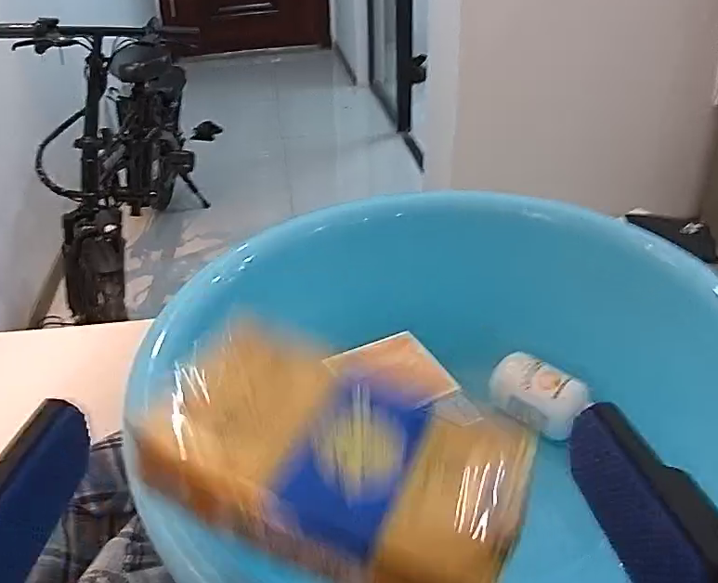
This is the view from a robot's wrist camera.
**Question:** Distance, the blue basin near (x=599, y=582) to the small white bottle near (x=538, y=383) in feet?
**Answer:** 0.4

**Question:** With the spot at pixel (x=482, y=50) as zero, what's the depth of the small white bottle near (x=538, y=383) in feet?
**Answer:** -3.4

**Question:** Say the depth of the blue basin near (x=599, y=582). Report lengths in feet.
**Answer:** 0.8

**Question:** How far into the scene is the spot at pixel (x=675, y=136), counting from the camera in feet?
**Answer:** 5.3

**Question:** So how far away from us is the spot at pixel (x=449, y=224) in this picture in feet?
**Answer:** 1.1

